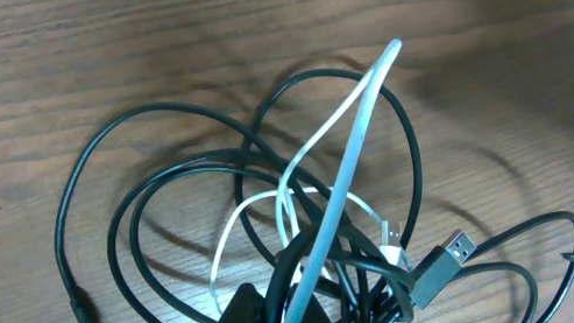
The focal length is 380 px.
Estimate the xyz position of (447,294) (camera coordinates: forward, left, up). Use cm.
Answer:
(25.5, -10.8, -9.0)

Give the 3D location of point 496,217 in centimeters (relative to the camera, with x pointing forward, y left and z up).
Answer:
(26.4, -14.5, -3.9)

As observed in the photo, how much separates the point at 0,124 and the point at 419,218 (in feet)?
0.871

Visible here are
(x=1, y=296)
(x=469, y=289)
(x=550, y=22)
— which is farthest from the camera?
(x=550, y=22)

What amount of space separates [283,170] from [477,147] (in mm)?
140

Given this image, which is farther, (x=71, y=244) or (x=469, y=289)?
(x=469, y=289)

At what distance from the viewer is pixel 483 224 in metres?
0.262

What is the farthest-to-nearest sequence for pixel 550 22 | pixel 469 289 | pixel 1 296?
pixel 550 22 → pixel 469 289 → pixel 1 296

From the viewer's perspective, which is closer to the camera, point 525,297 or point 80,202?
point 80,202

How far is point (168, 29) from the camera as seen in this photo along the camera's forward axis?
0.233 meters

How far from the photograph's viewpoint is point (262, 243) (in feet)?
0.775

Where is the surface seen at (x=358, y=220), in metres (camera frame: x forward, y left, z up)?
(0.247, -0.046, -0.039)

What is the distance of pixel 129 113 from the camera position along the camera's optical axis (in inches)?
8.81

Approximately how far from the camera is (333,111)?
0.814ft

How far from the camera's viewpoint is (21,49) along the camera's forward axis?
0.218 meters

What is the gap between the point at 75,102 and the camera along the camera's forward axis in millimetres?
221

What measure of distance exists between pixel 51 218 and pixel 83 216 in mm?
18

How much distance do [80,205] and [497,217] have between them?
272 millimetres

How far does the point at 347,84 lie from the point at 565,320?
0.227m

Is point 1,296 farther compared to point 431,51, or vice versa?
point 431,51

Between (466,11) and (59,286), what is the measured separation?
318 millimetres

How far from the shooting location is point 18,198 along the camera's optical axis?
213 mm

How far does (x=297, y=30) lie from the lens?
24.7cm
